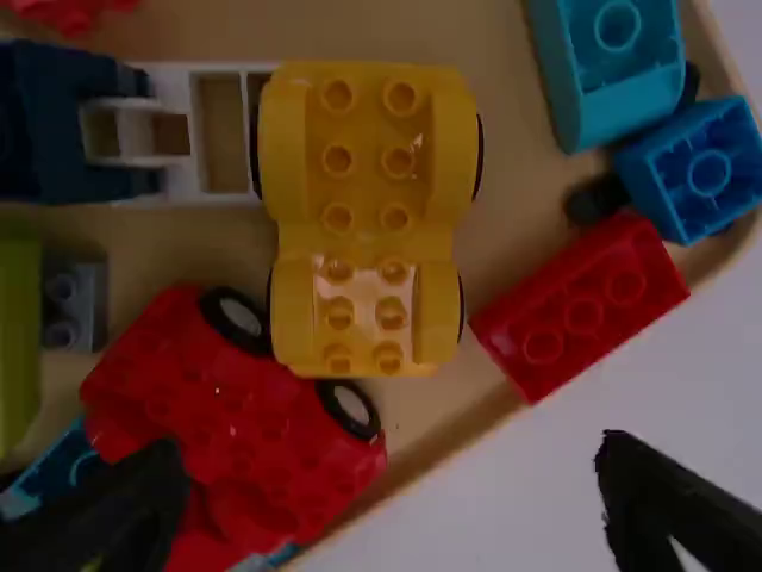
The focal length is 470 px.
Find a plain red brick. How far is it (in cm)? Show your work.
Location: (585, 308)
Opposite edges: (498, 362), (663, 245)
Size in pixels = √((663 − 498)² + (362 − 245)²) = 202 px
Actual size ≈ 6.5 cm
Distance from the camera = focal length × actual size / size in pixels = 470 × 6.5 / 202 = 15.1 cm
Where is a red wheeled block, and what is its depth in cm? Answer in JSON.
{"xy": [238, 417], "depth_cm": 14.7}
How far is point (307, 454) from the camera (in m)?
0.153
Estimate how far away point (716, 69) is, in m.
0.151
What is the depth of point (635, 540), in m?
0.082
